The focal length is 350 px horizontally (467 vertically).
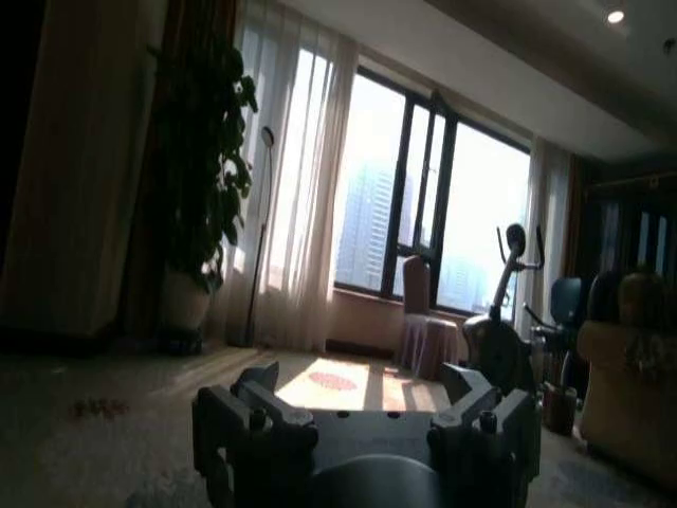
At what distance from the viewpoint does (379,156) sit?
3821 millimetres

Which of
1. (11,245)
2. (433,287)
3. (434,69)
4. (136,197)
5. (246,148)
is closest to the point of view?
(11,245)

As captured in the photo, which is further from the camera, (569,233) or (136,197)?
(569,233)

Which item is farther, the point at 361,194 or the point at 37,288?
the point at 361,194

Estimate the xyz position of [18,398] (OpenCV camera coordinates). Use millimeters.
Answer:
(-1273, 412, 1341)

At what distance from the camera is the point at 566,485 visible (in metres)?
1.71

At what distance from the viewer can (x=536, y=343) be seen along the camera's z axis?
3.47 metres

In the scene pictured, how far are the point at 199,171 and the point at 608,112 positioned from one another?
3.75m

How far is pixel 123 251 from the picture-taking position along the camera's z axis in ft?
7.60

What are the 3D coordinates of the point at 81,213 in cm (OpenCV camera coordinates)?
(-141.3, -18.4, 184.4)

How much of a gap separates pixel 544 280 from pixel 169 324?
434.4 cm

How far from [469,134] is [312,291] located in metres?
2.52

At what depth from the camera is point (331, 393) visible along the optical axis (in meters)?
2.25

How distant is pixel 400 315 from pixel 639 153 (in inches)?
123.16

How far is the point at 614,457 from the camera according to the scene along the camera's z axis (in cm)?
213.7

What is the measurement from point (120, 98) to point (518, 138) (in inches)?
171.06

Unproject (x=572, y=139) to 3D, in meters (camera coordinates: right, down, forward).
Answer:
(2.721, -1.059, 4.033)

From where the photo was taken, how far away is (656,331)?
198.4cm

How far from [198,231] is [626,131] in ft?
13.80

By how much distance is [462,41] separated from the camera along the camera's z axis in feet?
9.67

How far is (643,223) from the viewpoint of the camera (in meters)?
4.05

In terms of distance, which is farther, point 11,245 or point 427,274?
point 427,274

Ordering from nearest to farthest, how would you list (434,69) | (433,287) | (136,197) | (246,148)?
(136,197) → (246,148) → (434,69) → (433,287)
